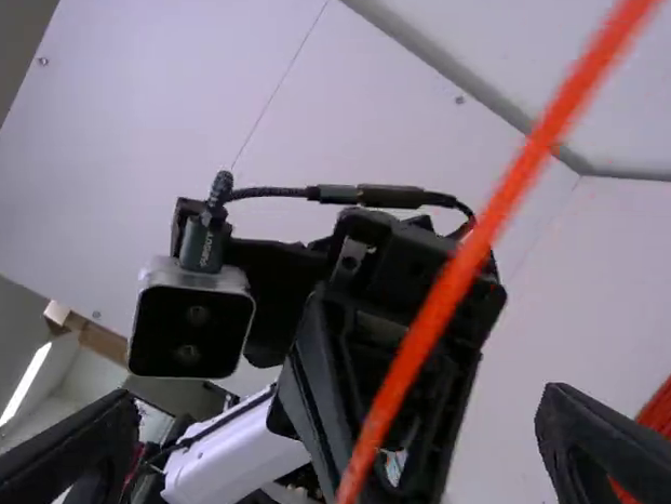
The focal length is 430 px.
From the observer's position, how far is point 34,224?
785mm

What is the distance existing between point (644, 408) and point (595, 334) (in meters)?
0.140

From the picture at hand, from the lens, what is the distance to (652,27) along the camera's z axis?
1.467 feet

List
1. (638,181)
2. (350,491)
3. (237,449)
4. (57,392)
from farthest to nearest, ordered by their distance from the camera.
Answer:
(57,392) → (638,181) → (237,449) → (350,491)

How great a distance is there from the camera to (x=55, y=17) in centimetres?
72.2

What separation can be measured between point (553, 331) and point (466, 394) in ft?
2.153

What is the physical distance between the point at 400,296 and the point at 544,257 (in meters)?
0.769

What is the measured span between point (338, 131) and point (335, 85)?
82 mm

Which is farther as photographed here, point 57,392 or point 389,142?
point 57,392

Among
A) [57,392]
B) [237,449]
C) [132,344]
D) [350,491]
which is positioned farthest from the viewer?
[57,392]

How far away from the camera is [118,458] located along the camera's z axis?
0.273ft

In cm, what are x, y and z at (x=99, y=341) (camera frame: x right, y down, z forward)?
(-153.6, 58.1, 274.4)

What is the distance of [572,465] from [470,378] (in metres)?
0.064

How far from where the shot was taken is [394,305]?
0.164 metres

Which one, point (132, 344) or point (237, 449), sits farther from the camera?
point (237, 449)

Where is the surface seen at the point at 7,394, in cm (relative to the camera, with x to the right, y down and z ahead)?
(-201.4, 87.1, 257.2)

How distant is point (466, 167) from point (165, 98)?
22.83 inches

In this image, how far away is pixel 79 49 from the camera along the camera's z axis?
2.413 feet

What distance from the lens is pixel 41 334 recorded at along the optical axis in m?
2.602

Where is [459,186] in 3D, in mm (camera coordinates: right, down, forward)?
(247, -130, 842)

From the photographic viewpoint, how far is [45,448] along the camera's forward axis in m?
0.067

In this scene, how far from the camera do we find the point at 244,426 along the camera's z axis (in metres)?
0.306

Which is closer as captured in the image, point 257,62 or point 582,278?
point 582,278
